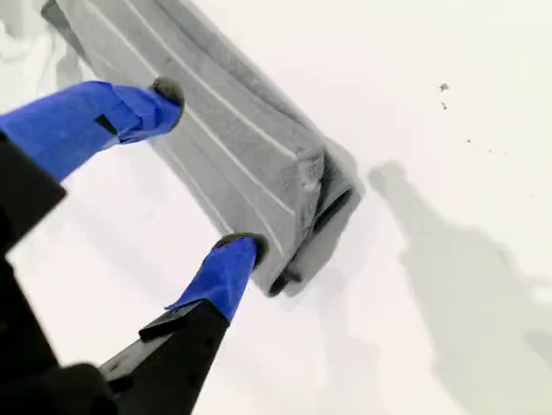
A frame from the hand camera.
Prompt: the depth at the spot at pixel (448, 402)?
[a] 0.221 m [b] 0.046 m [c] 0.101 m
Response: a

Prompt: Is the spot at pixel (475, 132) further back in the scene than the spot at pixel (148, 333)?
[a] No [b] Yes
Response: b

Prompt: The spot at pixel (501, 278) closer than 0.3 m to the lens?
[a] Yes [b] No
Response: a

